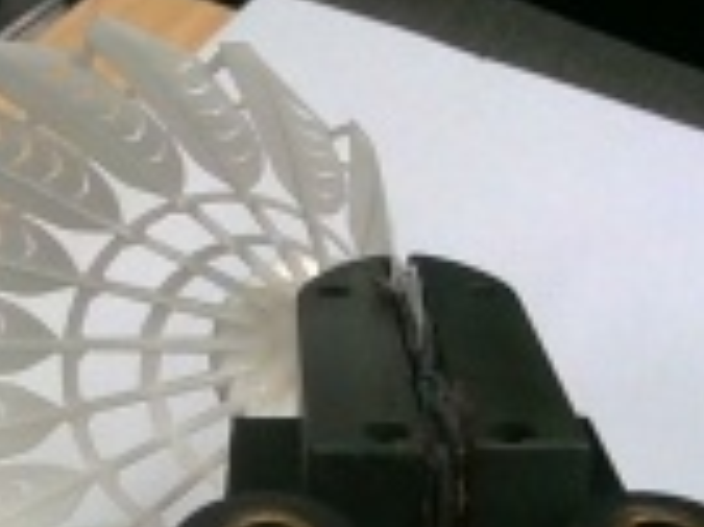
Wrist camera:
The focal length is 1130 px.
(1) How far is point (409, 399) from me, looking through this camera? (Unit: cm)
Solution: approximately 9.0 cm
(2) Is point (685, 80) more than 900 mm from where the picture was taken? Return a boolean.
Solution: true
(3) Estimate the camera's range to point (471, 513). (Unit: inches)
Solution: approximately 3.2 in
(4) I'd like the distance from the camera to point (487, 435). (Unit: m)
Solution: approximately 0.082 m
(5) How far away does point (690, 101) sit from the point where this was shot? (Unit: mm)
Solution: approximately 1510 mm
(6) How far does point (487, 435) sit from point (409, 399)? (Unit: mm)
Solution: approximately 9 mm
